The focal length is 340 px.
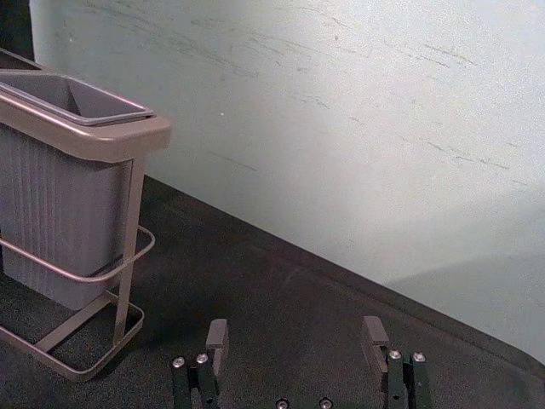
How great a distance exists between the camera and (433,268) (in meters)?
0.690

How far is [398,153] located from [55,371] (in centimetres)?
59.8

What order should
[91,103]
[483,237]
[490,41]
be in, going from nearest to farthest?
[91,103] → [490,41] → [483,237]

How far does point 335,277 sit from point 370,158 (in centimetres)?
33.3

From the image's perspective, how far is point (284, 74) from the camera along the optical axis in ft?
2.112

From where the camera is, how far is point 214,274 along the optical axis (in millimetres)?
335

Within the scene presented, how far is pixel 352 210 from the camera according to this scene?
69.8 cm

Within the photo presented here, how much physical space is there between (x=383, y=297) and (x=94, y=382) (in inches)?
11.72

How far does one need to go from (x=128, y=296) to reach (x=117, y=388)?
0.061 metres

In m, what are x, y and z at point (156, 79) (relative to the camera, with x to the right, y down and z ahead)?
(-0.254, -0.276, 0.733)

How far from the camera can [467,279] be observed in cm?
67.6

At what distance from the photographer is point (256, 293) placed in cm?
33.0

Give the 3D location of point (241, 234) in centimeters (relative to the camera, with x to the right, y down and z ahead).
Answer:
(-3.7, 3.6, 41.2)

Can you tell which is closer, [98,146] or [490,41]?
[98,146]

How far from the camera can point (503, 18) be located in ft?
1.678

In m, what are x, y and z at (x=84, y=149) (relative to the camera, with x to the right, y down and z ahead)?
(-0.077, -0.023, 0.138)

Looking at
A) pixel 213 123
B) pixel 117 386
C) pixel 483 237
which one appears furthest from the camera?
pixel 213 123

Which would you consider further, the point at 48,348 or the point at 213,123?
the point at 213,123

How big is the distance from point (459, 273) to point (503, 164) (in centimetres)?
23.2

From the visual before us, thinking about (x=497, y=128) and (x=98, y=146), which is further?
(x=497, y=128)

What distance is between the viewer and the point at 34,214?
17.6cm

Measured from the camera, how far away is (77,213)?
0.166 meters

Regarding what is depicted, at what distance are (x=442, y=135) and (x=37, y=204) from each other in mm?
614
